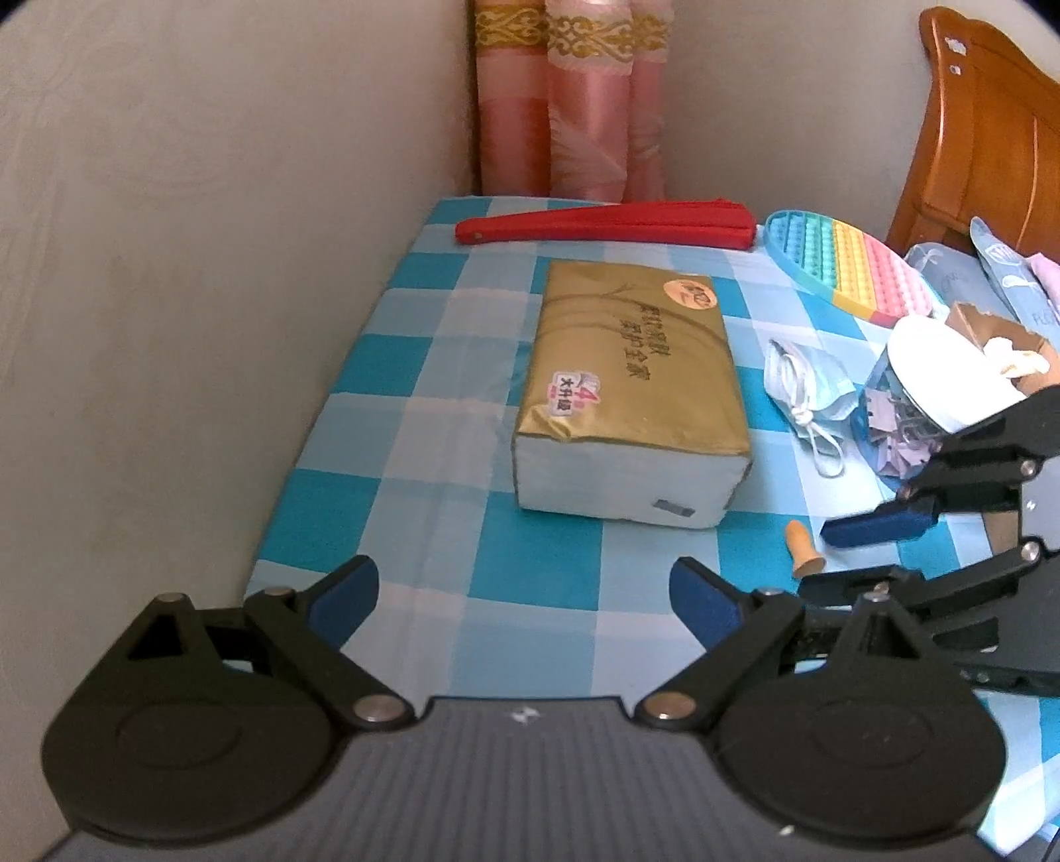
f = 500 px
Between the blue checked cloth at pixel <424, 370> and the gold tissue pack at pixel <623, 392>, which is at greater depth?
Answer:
the blue checked cloth
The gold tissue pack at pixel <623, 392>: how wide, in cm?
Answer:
9.3 cm
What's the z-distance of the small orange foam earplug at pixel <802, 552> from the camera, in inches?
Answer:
8.2 in
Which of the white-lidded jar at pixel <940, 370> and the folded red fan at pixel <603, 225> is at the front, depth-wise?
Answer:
the white-lidded jar
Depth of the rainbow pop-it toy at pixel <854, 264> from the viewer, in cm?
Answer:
39.7 cm
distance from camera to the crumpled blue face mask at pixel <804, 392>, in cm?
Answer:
24.6 cm
